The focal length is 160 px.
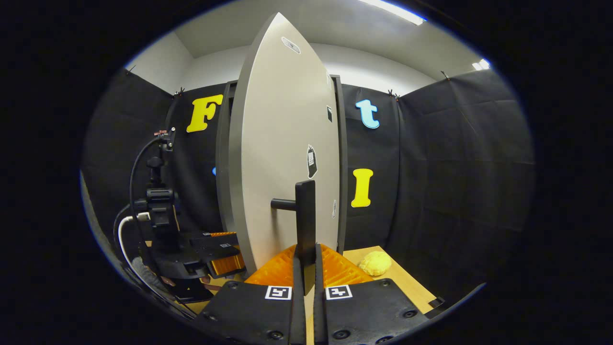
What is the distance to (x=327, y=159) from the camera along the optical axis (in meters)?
0.278

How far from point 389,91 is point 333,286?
1.415 meters

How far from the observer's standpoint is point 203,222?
0.786m

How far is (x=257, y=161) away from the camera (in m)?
0.114

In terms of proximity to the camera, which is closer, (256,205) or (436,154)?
(256,205)

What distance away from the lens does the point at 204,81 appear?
0.804 metres

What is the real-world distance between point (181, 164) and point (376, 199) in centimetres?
132.0

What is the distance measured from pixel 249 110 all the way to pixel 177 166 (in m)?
1.047

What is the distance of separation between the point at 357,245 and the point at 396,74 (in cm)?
174.2

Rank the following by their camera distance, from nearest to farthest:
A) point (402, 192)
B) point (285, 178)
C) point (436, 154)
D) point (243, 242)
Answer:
point (243, 242) → point (285, 178) → point (436, 154) → point (402, 192)

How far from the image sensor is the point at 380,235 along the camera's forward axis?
950 mm

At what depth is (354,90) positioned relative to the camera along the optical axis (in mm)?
893

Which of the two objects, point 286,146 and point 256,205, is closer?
point 256,205

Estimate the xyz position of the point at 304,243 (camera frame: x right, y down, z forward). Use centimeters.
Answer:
(-0.3, 6.1, 11.2)

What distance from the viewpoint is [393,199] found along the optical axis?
0.958 meters

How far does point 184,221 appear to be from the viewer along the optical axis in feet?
2.495

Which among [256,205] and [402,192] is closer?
[256,205]

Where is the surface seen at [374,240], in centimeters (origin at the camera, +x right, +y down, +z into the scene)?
(47.7, 52.0, 94.2)

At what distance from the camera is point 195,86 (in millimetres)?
792

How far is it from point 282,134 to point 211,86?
1.149m

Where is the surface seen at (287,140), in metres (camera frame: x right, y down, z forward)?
(-0.021, -0.041, 0.151)

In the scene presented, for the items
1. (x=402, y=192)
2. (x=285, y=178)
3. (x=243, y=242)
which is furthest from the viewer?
(x=402, y=192)

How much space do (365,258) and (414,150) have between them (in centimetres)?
84.4
